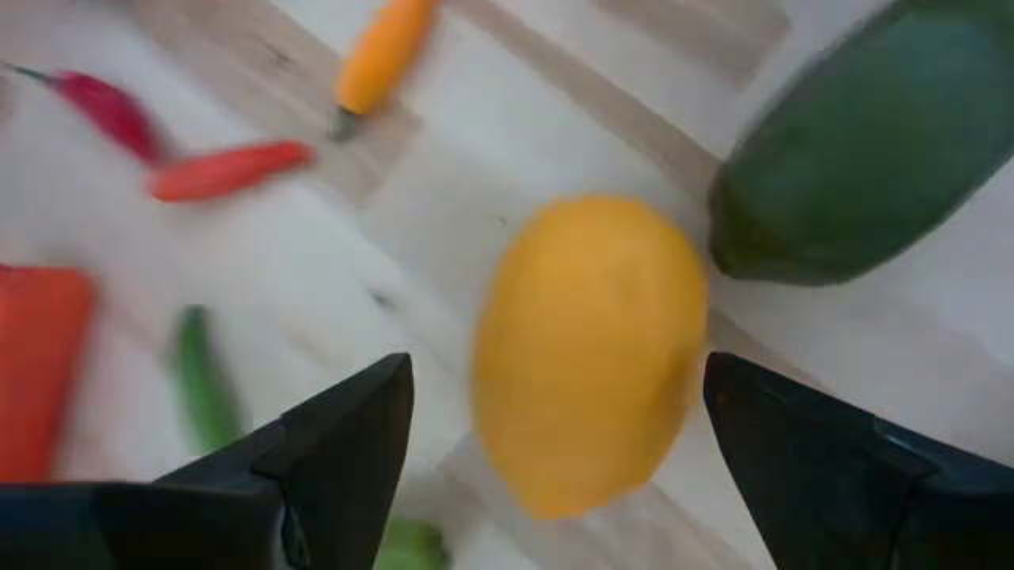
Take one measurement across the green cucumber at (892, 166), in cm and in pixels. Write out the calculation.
Actual size ≈ 4.3 cm
Endpoints: (807, 65), (940, 222)
Size in the image = √((940 - 807)² + (222 - 65)²) = 206 px
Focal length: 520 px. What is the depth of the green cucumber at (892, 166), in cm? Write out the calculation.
Distance from the camera = focal length × actual size / size in the image = 520 × 4.3 / 206 = 10.9 cm
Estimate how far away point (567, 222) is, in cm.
11.9
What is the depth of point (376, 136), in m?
0.172
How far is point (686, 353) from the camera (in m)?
0.117
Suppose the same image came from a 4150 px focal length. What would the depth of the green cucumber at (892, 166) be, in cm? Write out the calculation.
Distance from the camera = focal length × actual size / size in the image = 4150 × 4.3 / 206 = 86.6 cm
